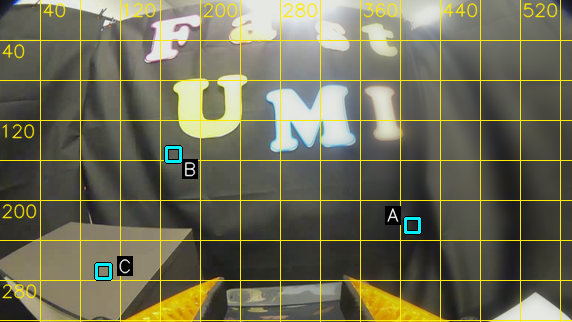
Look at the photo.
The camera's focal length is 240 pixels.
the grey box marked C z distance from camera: 25 cm
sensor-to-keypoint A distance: 107 cm
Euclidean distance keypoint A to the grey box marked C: 126 cm
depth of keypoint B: 98 cm
